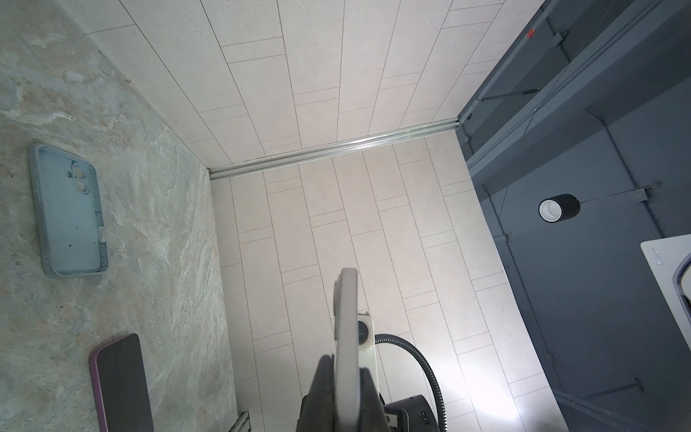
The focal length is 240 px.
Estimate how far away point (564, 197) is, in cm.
166.0
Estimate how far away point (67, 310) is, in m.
0.281
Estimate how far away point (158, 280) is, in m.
0.453
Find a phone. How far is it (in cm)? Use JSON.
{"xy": [118, 377], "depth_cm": 31.7}
